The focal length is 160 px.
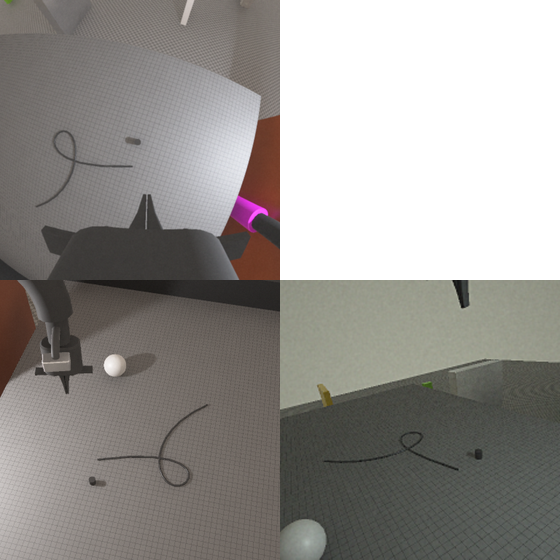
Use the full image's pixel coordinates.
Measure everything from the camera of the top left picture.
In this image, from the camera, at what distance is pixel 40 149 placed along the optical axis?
1.450 feet

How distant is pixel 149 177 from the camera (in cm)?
42.9

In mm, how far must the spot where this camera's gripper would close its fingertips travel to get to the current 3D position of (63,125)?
405

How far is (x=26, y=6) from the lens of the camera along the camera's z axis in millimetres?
1296

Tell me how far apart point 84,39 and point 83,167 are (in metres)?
0.415

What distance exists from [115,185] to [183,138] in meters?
0.226

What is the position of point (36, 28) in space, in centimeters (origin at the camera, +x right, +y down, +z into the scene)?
(-115.9, -121.9, 125.8)

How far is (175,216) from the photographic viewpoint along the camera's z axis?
0.422m

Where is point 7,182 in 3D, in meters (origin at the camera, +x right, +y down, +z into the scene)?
(-0.480, 0.151, 0.441)

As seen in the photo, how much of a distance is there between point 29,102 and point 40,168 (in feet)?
0.719

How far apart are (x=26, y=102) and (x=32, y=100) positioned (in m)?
0.027

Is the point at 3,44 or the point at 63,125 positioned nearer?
the point at 63,125

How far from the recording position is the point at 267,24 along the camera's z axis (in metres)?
1.191

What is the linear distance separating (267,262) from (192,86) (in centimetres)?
61.9

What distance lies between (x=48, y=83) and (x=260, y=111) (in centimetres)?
153.4

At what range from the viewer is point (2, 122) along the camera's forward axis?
1.482 feet

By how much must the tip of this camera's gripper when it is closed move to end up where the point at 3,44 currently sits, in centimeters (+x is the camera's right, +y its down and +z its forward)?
(-63.8, -48.1, 35.0)

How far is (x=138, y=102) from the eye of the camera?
1.440 feet

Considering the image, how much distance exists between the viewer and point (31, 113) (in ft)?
1.471

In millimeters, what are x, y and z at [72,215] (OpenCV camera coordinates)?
(-206, 226, 430)

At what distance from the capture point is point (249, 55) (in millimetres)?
1178

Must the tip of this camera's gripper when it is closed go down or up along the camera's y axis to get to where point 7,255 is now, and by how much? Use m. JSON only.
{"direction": "down", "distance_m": 0.470}
